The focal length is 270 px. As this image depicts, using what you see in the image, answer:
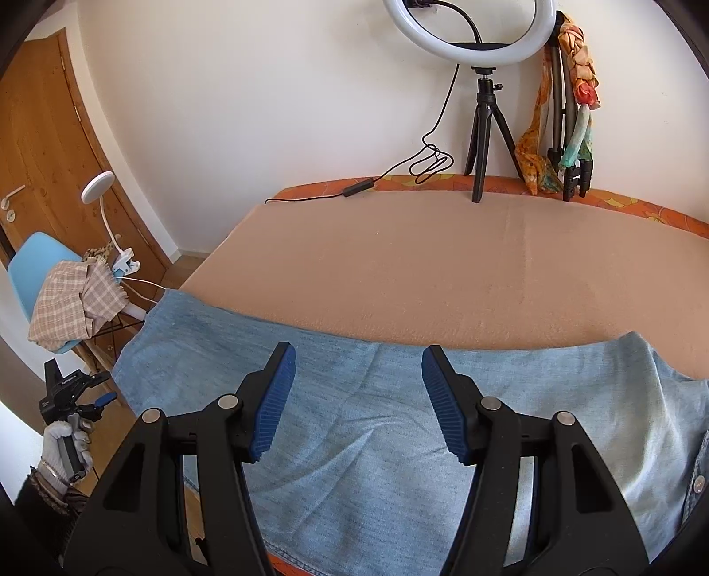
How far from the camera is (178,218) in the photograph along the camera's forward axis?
1.193 meters

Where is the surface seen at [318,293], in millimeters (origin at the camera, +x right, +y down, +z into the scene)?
(-49, 16, 351)

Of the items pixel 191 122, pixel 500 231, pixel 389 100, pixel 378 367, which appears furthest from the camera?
pixel 191 122

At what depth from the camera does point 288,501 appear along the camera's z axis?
16.1cm

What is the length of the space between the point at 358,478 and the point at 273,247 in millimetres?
405

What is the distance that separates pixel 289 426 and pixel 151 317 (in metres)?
0.375

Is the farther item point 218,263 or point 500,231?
point 218,263

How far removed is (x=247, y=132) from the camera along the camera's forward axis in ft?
2.061

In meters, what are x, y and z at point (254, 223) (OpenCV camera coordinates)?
(-0.235, -0.132, 0.591)

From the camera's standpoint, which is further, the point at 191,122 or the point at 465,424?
the point at 191,122

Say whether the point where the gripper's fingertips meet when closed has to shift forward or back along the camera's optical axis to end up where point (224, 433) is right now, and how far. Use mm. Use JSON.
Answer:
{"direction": "back", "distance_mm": 70}

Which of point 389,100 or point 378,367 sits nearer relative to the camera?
point 378,367

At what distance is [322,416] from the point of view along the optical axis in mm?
211

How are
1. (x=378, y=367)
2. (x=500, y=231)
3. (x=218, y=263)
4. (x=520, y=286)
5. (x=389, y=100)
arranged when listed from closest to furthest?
(x=378, y=367)
(x=520, y=286)
(x=500, y=231)
(x=389, y=100)
(x=218, y=263)

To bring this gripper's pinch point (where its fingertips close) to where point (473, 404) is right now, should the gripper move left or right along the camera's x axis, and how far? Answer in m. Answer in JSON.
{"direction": "right", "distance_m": 0.035}

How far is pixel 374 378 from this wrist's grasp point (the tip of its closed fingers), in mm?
110

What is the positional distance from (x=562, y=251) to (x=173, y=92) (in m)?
1.106

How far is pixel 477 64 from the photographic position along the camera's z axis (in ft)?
0.908

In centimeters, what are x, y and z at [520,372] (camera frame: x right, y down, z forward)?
(13.8, 7.8, 19.1)

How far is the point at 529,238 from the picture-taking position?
31.2 cm

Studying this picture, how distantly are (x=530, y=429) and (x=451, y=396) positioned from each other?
0.097 feet

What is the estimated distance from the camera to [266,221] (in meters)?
0.577

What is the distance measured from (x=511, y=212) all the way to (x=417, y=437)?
0.344 meters

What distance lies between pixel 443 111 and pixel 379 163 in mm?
196

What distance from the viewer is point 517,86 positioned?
309 millimetres

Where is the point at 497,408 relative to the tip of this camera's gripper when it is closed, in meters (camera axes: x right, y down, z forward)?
(0.042, 0.003, -0.060)

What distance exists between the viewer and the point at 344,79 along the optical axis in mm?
436
